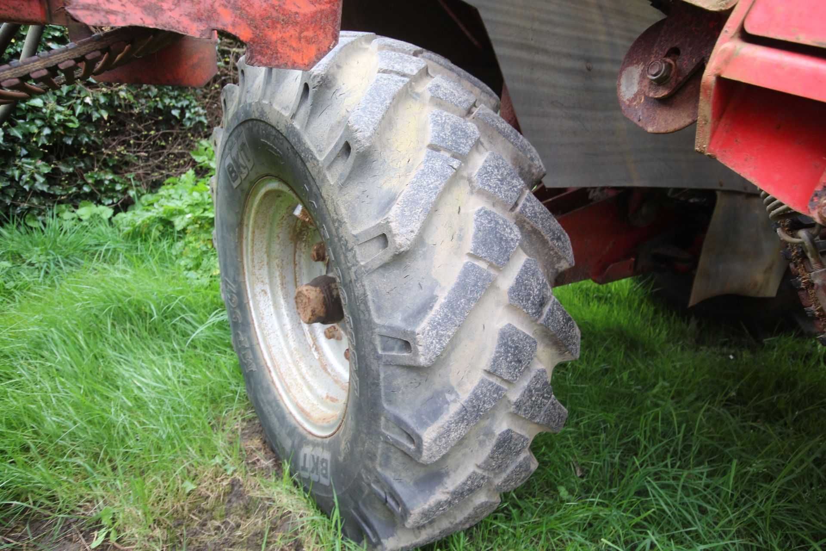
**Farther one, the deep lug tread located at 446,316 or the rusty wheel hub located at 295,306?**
rusty wheel hub

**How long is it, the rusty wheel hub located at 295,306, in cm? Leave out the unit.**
61

